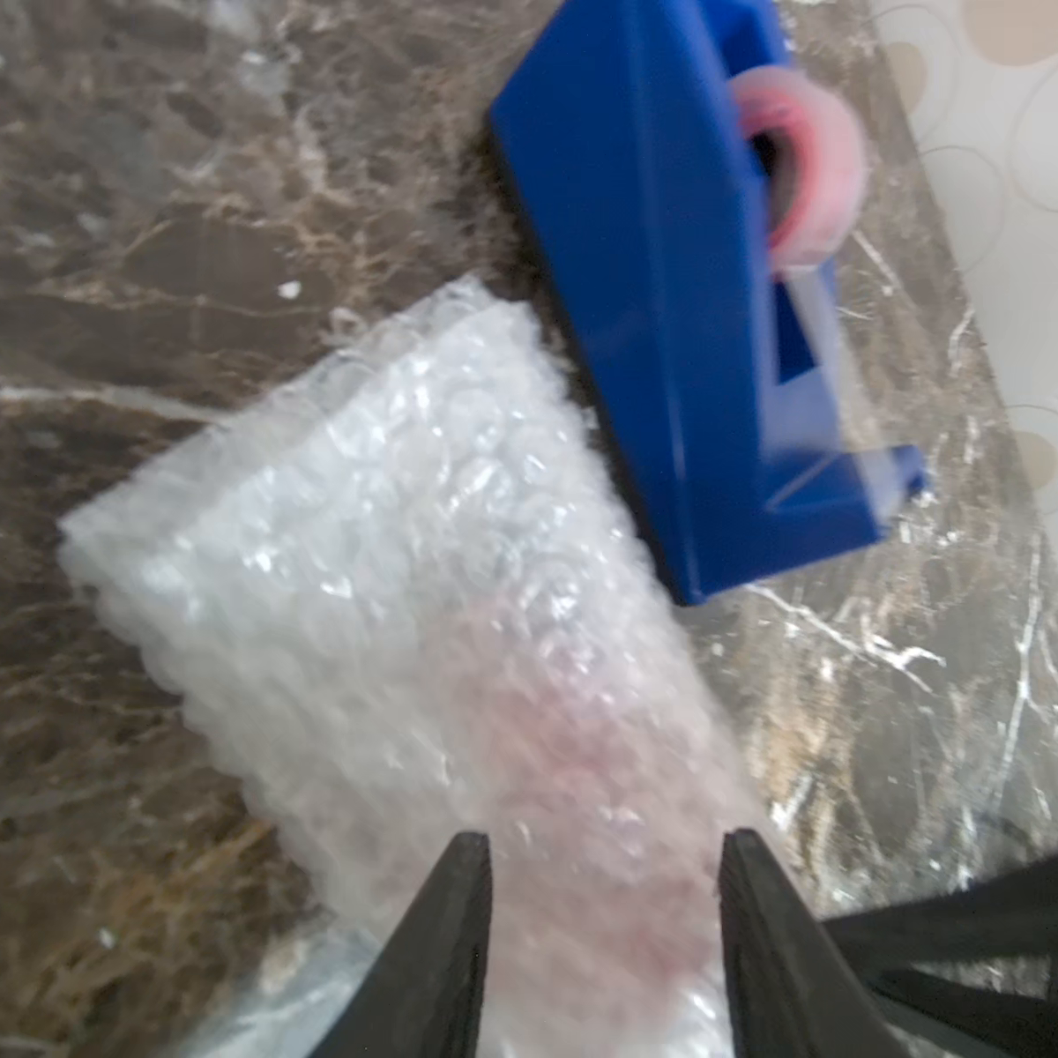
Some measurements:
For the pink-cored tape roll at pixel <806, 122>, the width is 24 millimetres.
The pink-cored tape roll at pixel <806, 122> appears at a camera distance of 138 millimetres.
